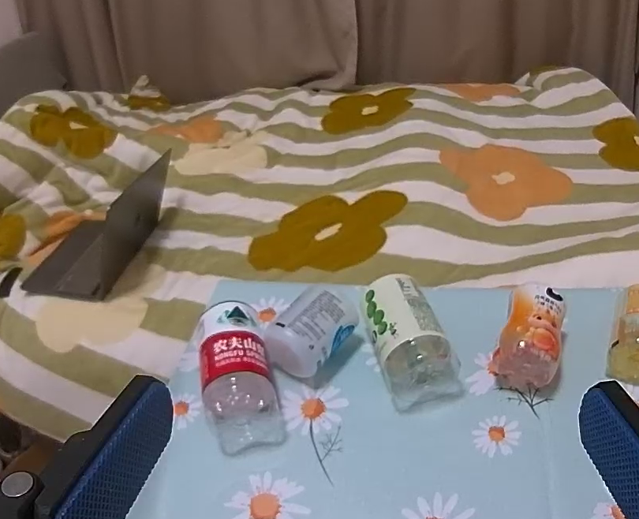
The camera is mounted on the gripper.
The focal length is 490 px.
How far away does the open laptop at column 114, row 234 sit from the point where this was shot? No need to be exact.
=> 85 cm
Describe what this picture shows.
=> Several plastic bottles lie on a light blue daisy-patterned surface in front of a bed with a striped, flowered cover and an open laptop on it, with two blue-padded gripper fingers at the bottom edges.
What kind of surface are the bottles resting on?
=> They are on a light blue surface printed with white daisies.
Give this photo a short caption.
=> Bottles on a daisy-print surface beside a bed
